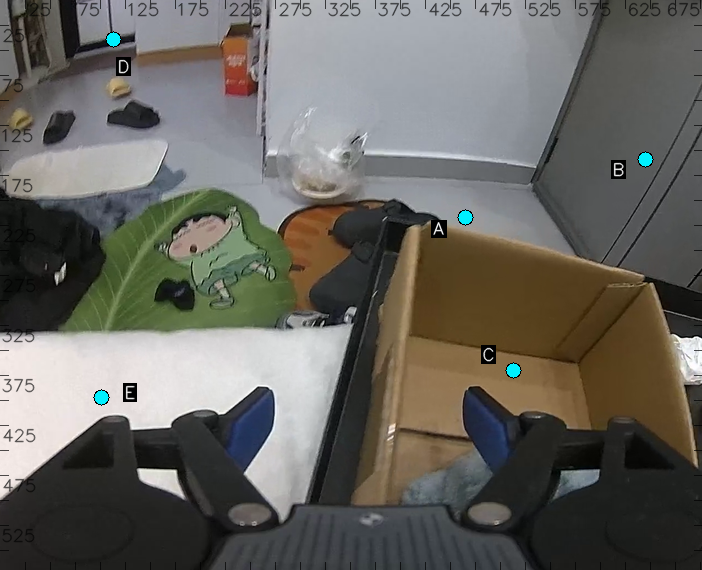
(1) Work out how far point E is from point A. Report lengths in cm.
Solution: ~107.3 cm.
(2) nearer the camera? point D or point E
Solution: Point E.
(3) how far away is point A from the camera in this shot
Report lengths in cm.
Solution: ~113.8 cm.
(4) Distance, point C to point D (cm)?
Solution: ~291.2 cm.
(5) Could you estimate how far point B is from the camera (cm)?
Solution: ~80.5 cm.
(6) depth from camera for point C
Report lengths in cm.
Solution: ~25.2 cm.
